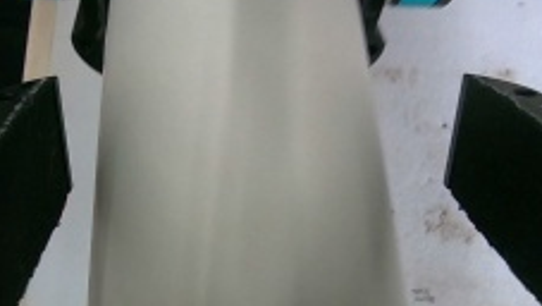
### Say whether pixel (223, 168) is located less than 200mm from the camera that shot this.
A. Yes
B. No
A. Yes

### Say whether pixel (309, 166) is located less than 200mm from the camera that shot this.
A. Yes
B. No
A. Yes

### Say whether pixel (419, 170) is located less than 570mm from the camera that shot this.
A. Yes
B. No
A. Yes

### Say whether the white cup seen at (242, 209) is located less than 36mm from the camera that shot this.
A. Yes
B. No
B. No

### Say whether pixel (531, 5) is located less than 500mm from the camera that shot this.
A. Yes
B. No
A. Yes

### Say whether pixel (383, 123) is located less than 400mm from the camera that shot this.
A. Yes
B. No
A. Yes

